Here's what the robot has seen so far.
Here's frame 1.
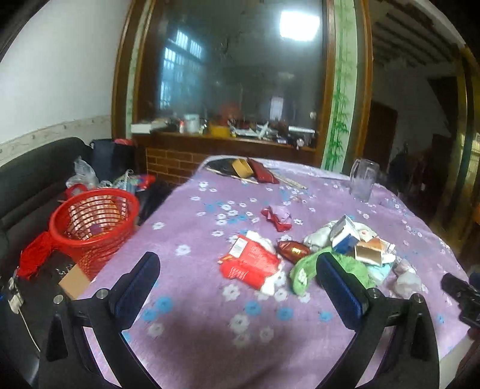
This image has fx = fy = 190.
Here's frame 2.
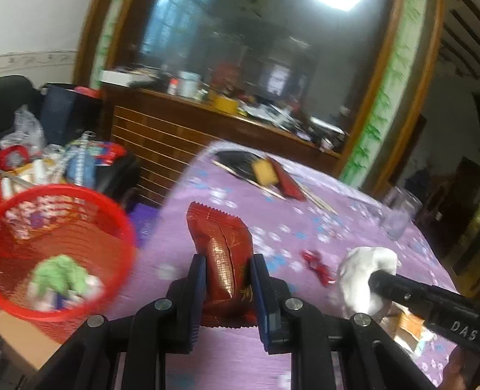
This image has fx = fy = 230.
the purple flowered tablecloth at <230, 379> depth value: 16.6 centimeters
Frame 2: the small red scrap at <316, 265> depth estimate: 34.1 centimeters
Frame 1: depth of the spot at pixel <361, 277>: 19.9 centimeters
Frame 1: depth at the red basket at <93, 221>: 36.3 centimeters
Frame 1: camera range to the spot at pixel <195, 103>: 111.1 centimeters
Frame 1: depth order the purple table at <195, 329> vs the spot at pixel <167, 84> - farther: The spot at pixel <167, 84>
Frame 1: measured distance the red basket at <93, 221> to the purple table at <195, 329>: 38.8 centimeters
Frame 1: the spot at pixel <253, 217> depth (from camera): 41.3 centimeters
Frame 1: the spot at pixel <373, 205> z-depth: 56.5 centimeters
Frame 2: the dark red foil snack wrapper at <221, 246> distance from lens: 12.0 centimeters
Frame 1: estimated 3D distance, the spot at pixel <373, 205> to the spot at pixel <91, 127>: 194.2 centimeters
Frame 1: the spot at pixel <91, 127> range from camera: 109.4 centimeters
